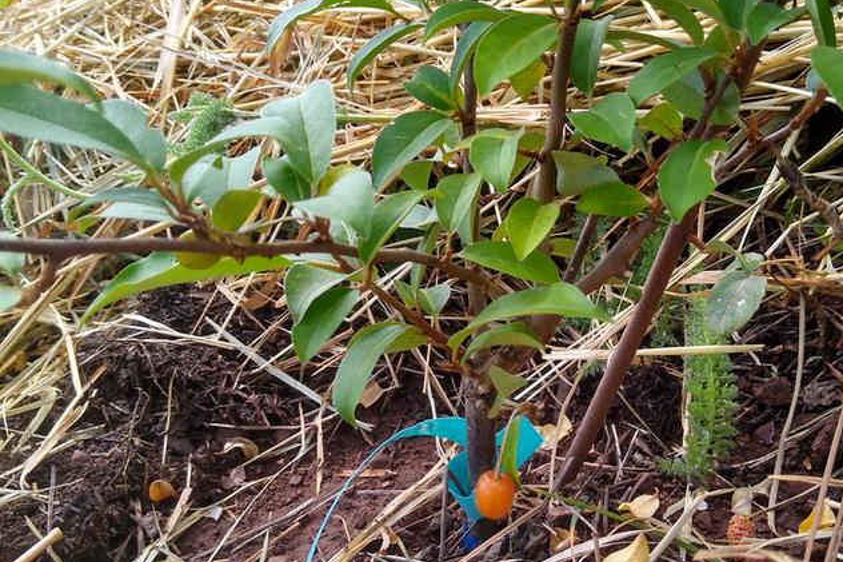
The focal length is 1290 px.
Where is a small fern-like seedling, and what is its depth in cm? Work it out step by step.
Position in the image: (704, 402)
Endpoints: (703, 301), (703, 479)
Apparent size = 479 - 301 = 178 px
Real size ~ 6.8 cm
Distance = focal length * real size / apparent size = 1290 * 6.8 / 178 = 49.3 cm
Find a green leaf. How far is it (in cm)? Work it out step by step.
Position in the image: (172, 275)
Endpoints: (95, 297), (287, 259)
Apparent size = sqrt((287 - 95)**2 + (297 - 259)**2) = 196 px
Real size ~ 5.7 cm
Distance = focal length * real size / apparent size = 1290 * 5.7 / 196 = 37.5 cm
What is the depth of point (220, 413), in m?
0.59
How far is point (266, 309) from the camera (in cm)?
63.8
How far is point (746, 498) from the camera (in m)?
0.49
